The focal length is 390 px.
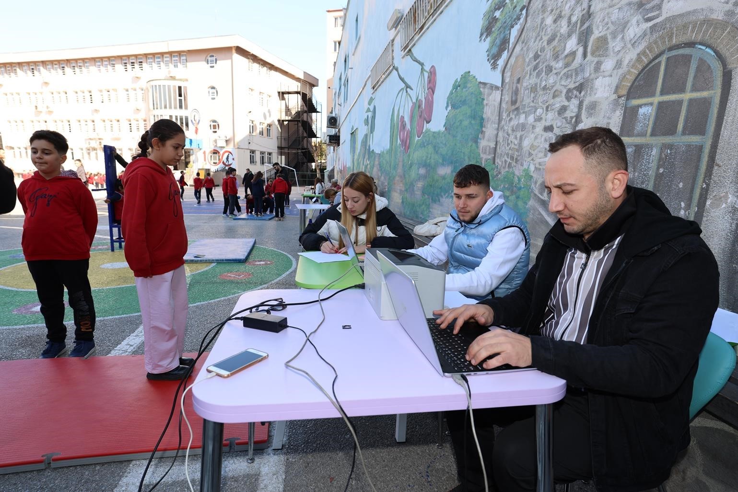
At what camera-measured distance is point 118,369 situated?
2.73 meters

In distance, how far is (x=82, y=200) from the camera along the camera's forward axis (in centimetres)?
299

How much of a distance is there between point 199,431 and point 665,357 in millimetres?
2143

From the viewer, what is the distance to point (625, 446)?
123 cm

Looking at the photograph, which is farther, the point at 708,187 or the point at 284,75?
the point at 284,75

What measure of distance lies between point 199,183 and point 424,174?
1515 centimetres

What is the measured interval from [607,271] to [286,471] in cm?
171

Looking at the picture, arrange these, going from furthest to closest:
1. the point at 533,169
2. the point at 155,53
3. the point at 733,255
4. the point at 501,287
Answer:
the point at 155,53
the point at 533,169
the point at 501,287
the point at 733,255

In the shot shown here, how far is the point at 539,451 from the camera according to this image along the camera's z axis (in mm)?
1211

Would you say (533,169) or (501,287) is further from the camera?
(533,169)

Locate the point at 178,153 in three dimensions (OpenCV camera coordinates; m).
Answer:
(-1.23, -0.60, 2.53)

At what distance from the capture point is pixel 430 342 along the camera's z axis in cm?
123

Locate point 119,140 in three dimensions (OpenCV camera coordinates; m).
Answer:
(-24.61, -10.39, 38.66)

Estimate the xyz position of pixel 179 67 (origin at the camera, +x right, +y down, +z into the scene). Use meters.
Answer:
(-18.15, -17.07, 37.44)

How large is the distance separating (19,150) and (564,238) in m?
55.0

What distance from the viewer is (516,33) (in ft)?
11.4

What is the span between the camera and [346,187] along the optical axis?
3234 millimetres

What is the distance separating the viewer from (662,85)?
2012mm

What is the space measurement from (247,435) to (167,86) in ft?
136

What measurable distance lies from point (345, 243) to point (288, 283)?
2.77m

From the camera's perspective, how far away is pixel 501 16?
12.4 ft

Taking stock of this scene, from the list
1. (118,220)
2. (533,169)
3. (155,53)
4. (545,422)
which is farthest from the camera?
(155,53)

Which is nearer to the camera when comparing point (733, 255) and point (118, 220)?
point (733, 255)
